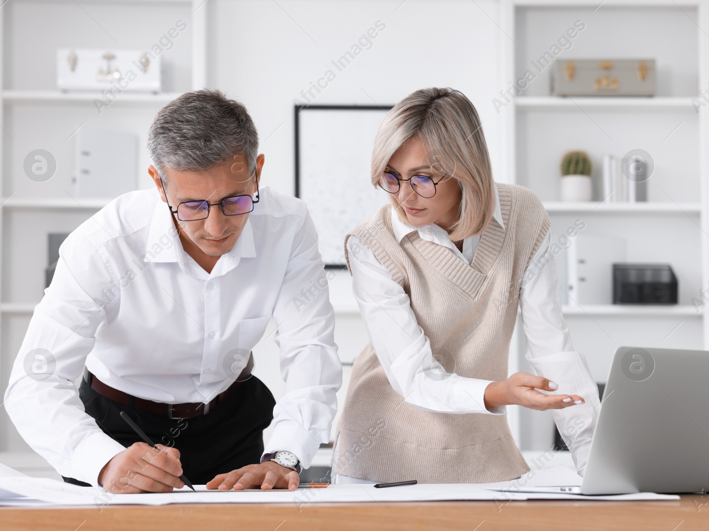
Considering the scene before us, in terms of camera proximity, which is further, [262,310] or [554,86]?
[554,86]

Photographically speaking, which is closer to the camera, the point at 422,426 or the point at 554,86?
the point at 422,426

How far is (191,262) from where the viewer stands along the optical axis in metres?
1.45

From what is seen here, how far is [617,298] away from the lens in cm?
316

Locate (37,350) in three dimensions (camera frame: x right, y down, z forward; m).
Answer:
(-0.60, 0.16, 1.24)

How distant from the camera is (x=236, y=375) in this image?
1548mm

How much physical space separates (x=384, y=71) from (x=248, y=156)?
83.5 inches

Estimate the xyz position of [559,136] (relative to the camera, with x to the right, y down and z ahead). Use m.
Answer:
(1.03, -0.65, 3.31)

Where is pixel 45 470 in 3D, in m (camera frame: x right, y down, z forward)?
(-1.42, 0.95, 2.99)

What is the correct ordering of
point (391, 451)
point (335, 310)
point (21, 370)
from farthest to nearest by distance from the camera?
1. point (335, 310)
2. point (391, 451)
3. point (21, 370)

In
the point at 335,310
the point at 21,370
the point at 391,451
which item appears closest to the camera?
the point at 21,370

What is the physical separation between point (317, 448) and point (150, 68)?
241 centimetres

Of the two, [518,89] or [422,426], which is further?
[518,89]

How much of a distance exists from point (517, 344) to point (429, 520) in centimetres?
247

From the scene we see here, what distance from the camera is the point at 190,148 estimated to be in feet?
4.05

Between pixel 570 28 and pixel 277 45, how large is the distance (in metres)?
1.48

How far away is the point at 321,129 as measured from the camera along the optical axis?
322cm

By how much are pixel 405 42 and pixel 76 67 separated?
1591 millimetres

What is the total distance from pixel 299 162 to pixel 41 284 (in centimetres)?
140

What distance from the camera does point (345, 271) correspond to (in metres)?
3.27

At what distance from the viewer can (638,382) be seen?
850 millimetres

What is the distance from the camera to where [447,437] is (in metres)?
1.43

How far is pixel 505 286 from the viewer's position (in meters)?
1.47
